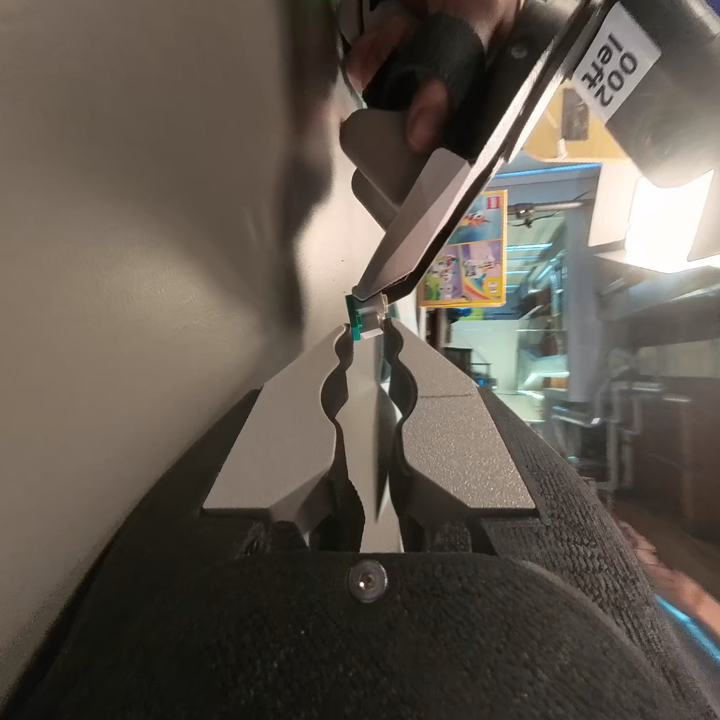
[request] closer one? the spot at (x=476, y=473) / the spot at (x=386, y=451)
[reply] Going with the spot at (x=476, y=473).
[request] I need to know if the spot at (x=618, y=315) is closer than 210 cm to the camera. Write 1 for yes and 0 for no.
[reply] 0
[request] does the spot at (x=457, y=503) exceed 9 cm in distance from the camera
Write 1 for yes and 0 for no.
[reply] 0
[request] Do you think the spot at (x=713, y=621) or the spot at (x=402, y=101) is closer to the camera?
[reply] The spot at (x=402, y=101), I think.
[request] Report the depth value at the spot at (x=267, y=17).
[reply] The depth is 11.3 cm.
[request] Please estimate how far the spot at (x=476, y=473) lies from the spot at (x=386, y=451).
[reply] Around 25.8 cm.
